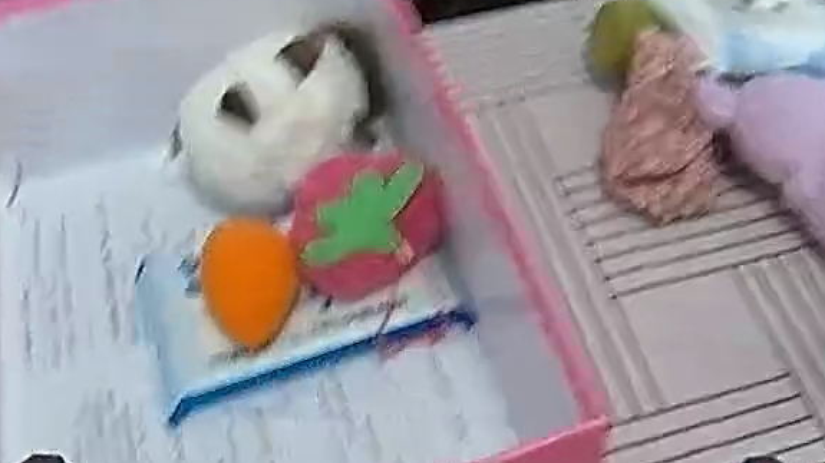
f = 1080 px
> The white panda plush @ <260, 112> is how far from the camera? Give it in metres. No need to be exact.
0.44 metres
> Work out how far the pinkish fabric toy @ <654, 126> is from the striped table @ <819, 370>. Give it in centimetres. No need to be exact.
13 centimetres
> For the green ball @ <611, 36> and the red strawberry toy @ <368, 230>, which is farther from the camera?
the green ball
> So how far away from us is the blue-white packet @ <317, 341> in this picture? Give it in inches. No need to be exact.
16 inches
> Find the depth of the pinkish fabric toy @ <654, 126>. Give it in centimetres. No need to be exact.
46 centimetres
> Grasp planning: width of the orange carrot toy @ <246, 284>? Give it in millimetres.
39 millimetres
